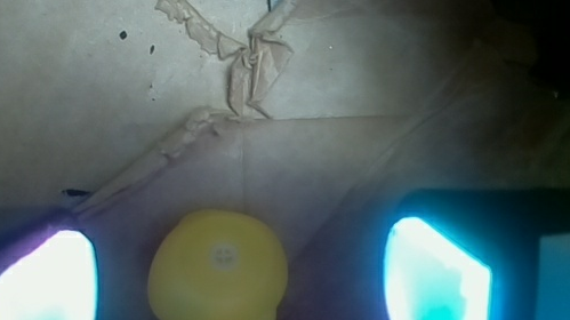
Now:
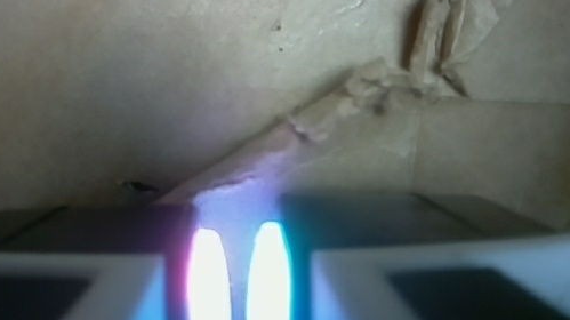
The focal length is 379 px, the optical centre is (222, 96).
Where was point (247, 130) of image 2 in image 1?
[137, 149]
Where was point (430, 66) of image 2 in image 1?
[245, 102]
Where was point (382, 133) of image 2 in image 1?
[220, 144]
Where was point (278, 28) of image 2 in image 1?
[150, 86]
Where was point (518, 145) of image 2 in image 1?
[309, 144]
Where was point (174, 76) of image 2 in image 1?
[89, 120]
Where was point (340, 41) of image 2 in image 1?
[190, 91]
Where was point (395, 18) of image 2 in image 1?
[222, 75]
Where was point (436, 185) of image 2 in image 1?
[258, 173]
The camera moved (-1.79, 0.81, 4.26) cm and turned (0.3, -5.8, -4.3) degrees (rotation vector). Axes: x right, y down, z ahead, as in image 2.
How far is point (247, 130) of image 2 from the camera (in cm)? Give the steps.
Same point in image 1: (137, 149)
Lens distortion: small
Corrected for the turn = (137, 149) rotated by (-0.3, 5.8, 4.3) degrees = (173, 145)
Parallax in x = 173 - 247 = -74 px
Pixels from centre = 173 - 222 = -49 px
Depth = (focal length * move right - pixels from centre * move ahead) / parallax = (379 * (-1.79) - (-49) * 4.26) / (-74) = (-678.41 - (-208.74)) / (-74) = -469.67 / (-74) = 6.3 cm
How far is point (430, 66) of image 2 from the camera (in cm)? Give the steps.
Same point in image 1: (245, 102)
Lens distortion: small
Corrected for the turn = (245, 102) rotated by (-0.3, 5.8, 4.3) degrees = (283, 107)
Parallax in x = 283 - 430 = -147 px
Pixels from centre = 283 - 222 = 61 px
Depth = (focal length * move right - pixels from centre * move ahead) / parallax = (379 * (-1.79) - 61 * 4.26) / (-147) = (-678.41 - 259.86) / (-147) = -938.27 / (-147) = 6.4 cm
